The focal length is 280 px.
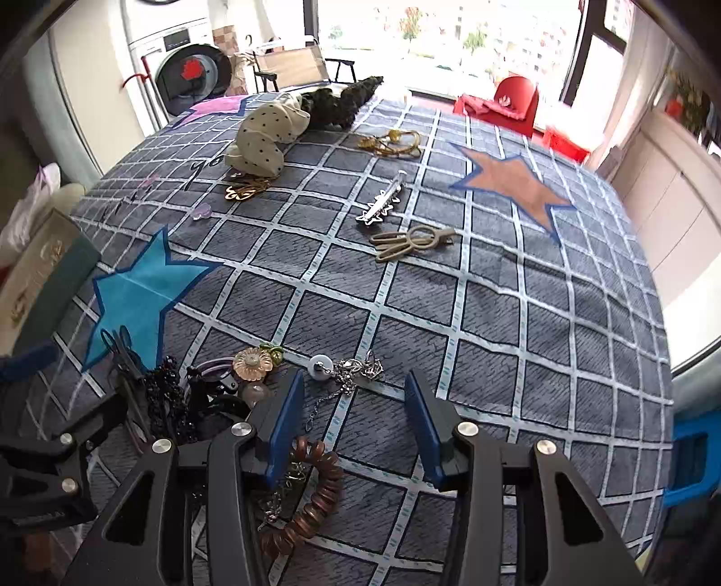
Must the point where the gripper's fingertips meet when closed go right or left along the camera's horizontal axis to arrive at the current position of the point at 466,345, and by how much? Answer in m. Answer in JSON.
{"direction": "right", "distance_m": 0.058}

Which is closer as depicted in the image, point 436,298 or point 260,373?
point 260,373

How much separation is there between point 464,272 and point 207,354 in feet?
0.511

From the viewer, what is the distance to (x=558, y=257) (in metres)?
0.169

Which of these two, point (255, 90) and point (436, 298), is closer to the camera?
point (436, 298)

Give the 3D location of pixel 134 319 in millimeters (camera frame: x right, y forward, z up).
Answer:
(-145, 143, -8)

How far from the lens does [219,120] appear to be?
310mm

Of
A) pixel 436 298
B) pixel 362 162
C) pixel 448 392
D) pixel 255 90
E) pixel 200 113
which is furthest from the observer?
pixel 255 90

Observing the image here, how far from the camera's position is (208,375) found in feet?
0.416

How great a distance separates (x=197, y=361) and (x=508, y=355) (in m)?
0.168

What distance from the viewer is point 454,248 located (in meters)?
0.169

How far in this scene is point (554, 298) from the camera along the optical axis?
151 millimetres

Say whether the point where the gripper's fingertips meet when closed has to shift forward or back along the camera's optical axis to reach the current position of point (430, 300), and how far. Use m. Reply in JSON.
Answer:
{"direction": "forward", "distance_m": 0.020}

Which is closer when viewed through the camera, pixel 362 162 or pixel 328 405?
pixel 328 405

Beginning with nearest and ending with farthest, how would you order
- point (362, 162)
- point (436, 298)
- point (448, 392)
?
point (448, 392) → point (436, 298) → point (362, 162)

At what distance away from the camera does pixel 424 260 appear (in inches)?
6.43

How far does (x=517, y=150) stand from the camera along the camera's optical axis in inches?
10.34

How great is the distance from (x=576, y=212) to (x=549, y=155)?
13.7 centimetres

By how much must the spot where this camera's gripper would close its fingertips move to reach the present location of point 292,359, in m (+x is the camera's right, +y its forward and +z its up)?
(-0.031, 0.004, 0.011)

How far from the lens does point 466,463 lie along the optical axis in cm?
6.4

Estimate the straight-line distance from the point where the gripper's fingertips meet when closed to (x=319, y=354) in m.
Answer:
0.022

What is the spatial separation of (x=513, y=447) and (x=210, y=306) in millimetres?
162

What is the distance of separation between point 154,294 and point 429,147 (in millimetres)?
278

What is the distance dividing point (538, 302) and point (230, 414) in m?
0.187

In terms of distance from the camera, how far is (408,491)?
0.332ft

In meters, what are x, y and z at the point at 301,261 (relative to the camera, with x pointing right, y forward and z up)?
(-0.031, 0.165, 0.028)

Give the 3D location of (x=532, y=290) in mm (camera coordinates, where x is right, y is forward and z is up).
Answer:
(118, 154, 11)
